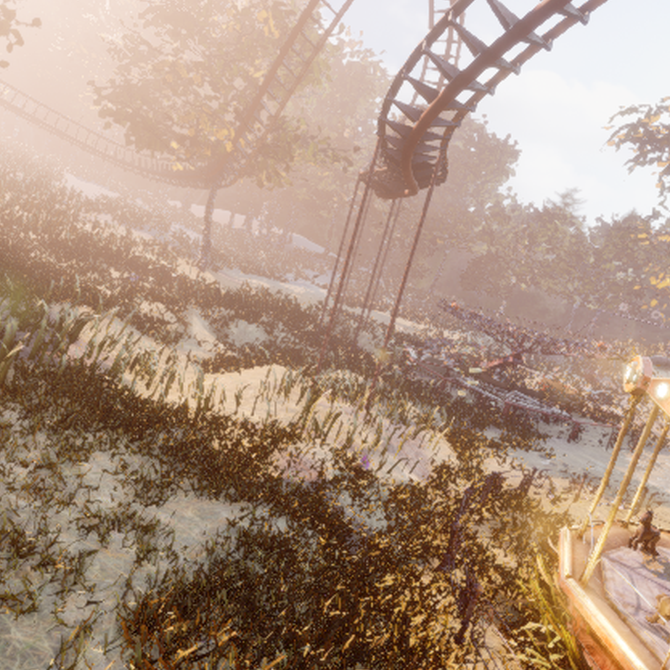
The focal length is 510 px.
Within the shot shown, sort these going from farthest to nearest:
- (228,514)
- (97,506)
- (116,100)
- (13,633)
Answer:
(116,100)
(228,514)
(97,506)
(13,633)

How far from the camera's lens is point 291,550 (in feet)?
27.7

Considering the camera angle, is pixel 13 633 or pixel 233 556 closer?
pixel 13 633

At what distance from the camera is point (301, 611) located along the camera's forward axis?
771 centimetres

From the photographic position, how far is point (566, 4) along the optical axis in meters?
10.8

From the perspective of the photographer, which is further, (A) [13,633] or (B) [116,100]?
(B) [116,100]

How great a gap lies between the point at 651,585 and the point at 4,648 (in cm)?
1023

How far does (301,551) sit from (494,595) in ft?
14.7

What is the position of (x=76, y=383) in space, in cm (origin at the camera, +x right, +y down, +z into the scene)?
(-596, 112, 1138)

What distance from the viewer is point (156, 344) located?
18481mm

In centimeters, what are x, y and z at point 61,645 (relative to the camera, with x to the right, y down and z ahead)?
(-272, 308, 487)

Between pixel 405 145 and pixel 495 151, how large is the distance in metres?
70.8

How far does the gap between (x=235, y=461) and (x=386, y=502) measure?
423cm

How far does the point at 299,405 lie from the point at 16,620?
37.8ft

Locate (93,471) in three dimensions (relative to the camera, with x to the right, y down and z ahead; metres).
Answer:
(-4.17, 2.36, 8.54)

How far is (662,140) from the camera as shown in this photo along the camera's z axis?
4566 cm

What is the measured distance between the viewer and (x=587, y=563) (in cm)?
880

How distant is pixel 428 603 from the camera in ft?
31.5

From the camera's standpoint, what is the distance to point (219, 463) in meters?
11.2

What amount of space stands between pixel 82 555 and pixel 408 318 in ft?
139

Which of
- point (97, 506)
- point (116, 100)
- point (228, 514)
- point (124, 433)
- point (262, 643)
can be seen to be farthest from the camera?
point (116, 100)

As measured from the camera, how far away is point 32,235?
24011 millimetres

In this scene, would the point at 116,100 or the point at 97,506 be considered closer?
the point at 97,506
